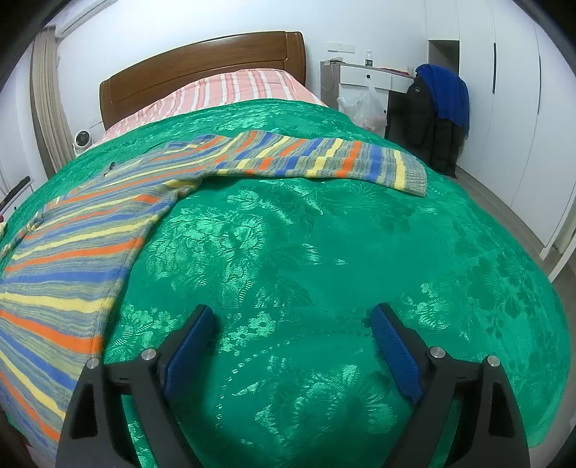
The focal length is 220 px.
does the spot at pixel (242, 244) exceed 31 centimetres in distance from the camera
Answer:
no
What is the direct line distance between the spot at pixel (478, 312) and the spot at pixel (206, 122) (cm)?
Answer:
69.9 centimetres
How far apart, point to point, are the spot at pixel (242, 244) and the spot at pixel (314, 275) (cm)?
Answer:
5.7 centimetres
